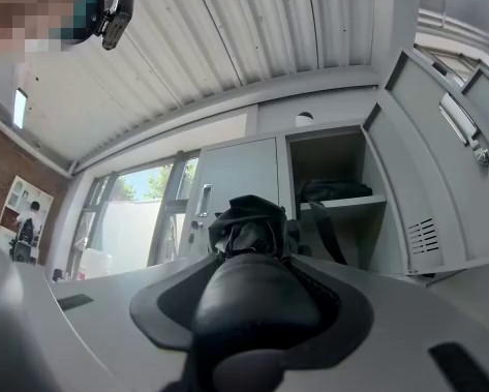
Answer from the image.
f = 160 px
please estimate depth for the spot at pixel x=330, y=56
Roughly is fine.
Answer: The camera sees the spot at pixel x=330, y=56 at a depth of 0.9 m.
What's the range from the camera to the spot at pixel x=124, y=187? Roughly is fine.
Answer: As far as I can tell, the spot at pixel x=124, y=187 is 2.1 m from the camera.
For the log: distance between the spot at pixel x=356, y=183 and the spot at pixel x=119, y=175? Roughly is fine.
Answer: The direct distance between the spot at pixel x=356, y=183 and the spot at pixel x=119, y=175 works out to 3.1 m.
How far is the spot at pixel x=184, y=124 from me, looking through this camera? Roughly is fine.
Answer: The photo places the spot at pixel x=184, y=124 at a depth of 1.5 m.
Depth of the spot at pixel x=157, y=118 from the viewer? Roughly is fine.
Answer: The spot at pixel x=157, y=118 is at a depth of 1.6 m.
depth check: the spot at pixel x=356, y=183 beyond the spot at pixel x=119, y=175? Answer yes or no.
Answer: No
Quick one: depth of the spot at pixel x=312, y=65? Roughly is fine.
Answer: The spot at pixel x=312, y=65 appears at a camera distance of 1.0 m.
